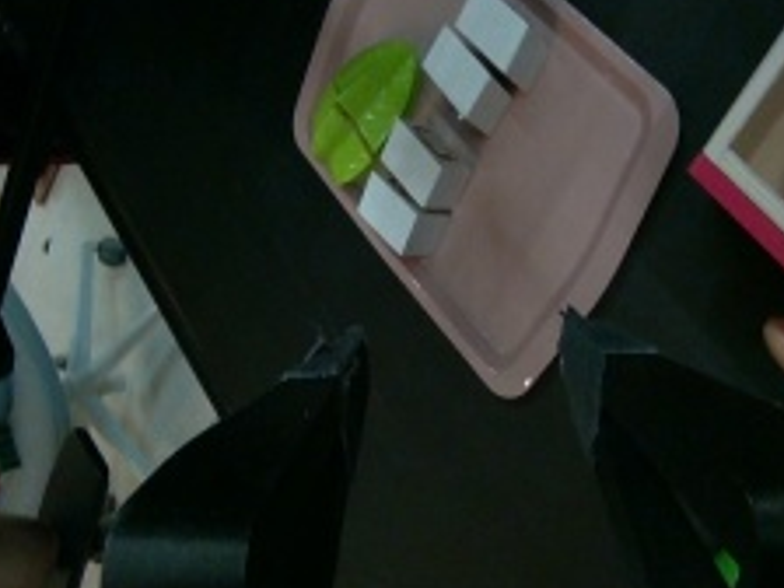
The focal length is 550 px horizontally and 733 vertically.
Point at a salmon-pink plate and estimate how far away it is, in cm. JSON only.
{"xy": [565, 204], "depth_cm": 32.4}
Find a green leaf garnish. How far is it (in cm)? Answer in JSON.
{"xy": [365, 99], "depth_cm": 36.1}
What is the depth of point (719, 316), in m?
0.282
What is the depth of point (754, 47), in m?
0.275
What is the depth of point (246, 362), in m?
0.474
